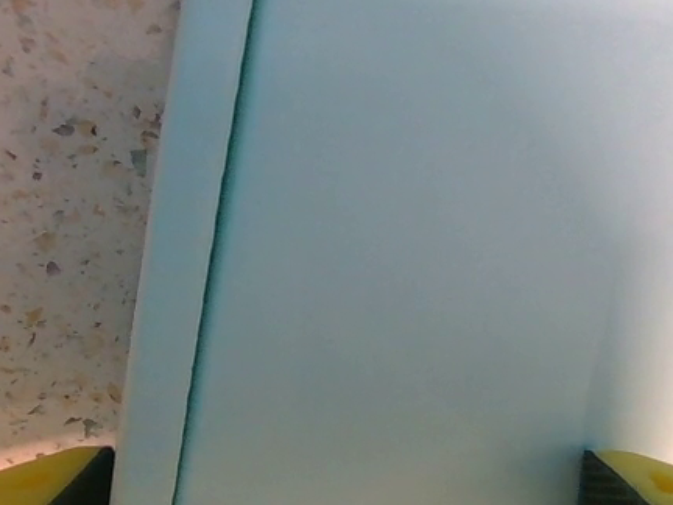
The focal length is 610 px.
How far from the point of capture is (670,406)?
0.109m

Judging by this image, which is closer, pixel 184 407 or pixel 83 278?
pixel 184 407

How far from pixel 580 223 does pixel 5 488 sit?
91 millimetres

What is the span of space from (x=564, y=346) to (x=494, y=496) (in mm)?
27

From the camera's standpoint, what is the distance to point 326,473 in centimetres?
8.9

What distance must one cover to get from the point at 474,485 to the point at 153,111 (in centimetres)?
8.0

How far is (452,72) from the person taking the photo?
0.088 meters

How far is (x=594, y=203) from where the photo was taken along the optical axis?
0.098 meters

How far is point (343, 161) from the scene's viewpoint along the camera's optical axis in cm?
8.4

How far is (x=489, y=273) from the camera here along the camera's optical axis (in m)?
0.093

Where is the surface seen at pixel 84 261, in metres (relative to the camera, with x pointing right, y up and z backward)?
(-0.042, -0.001, -0.100)

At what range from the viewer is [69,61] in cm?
9.4

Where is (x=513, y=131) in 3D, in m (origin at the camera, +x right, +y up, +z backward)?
(0.027, 0.018, -0.092)

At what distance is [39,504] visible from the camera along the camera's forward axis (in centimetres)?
7.1

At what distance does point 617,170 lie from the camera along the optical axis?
99 millimetres

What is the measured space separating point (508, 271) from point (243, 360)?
0.140 feet

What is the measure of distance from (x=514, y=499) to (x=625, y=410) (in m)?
0.025

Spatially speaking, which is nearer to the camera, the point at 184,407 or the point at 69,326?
the point at 184,407

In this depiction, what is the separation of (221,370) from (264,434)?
0.038 feet

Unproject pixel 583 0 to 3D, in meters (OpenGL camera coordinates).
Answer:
(0.038, 0.039, -0.094)
